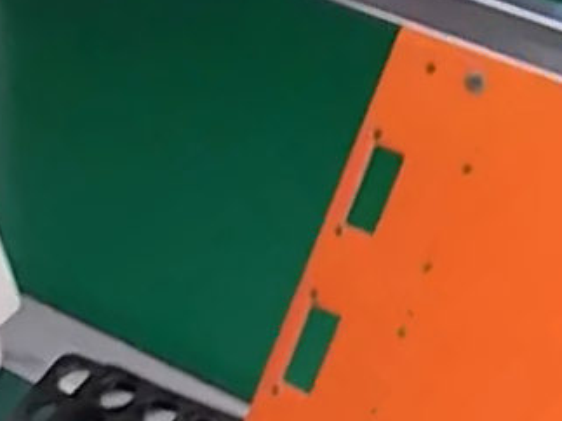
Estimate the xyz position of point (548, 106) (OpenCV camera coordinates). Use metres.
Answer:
(0.090, -0.035, 0.359)

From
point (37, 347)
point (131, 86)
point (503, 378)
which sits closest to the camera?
point (503, 378)

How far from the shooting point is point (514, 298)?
0.357 m

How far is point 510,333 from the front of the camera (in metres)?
0.357

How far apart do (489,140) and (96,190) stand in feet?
2.988

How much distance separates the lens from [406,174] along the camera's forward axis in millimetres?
369

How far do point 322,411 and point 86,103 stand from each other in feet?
2.662

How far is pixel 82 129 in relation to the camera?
3.799ft

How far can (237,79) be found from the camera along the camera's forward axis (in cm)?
113.4

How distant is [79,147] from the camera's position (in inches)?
45.83

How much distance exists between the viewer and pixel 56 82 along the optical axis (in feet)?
3.591

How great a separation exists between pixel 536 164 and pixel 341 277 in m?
0.077

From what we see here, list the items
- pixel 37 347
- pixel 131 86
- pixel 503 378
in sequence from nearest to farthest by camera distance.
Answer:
pixel 503 378
pixel 37 347
pixel 131 86

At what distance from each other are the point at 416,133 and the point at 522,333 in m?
0.077

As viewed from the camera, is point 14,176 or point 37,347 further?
point 14,176

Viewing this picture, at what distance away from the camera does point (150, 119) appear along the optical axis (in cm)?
117.3

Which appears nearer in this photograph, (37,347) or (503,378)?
(503,378)

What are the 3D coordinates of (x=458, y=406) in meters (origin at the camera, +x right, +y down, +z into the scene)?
(0.060, 0.066, 0.359)

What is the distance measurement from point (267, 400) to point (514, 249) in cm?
10.0

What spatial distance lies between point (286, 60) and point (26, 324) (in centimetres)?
61.5

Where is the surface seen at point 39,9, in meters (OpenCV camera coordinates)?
(-0.214, -0.179, 0.991)

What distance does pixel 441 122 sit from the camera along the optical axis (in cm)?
36.7

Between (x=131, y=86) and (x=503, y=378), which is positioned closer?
(x=503, y=378)
